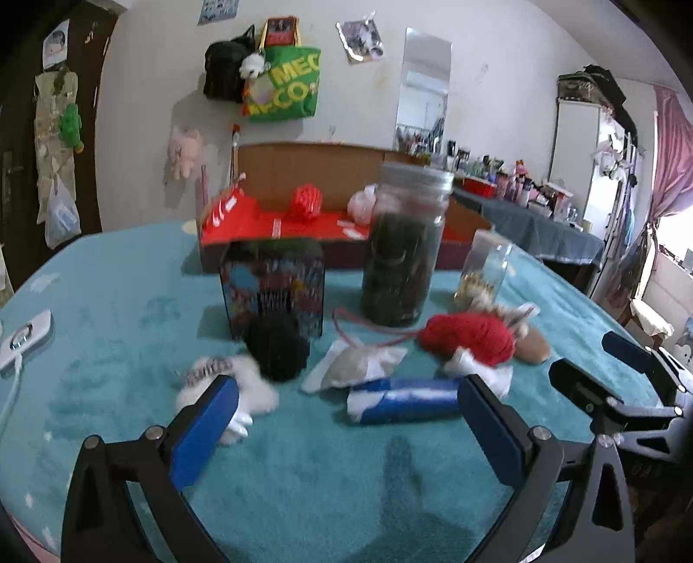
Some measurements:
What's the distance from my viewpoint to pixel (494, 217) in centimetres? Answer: Approx. 81.5 centimeters.
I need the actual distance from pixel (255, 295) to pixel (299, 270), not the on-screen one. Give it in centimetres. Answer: Approx. 3.3 centimeters.
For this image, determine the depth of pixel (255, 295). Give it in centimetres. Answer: Approx. 16.6 centimeters.
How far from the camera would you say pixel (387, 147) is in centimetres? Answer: Approx. 124.0 centimeters.
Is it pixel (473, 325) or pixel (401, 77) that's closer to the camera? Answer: Pixel (473, 325).
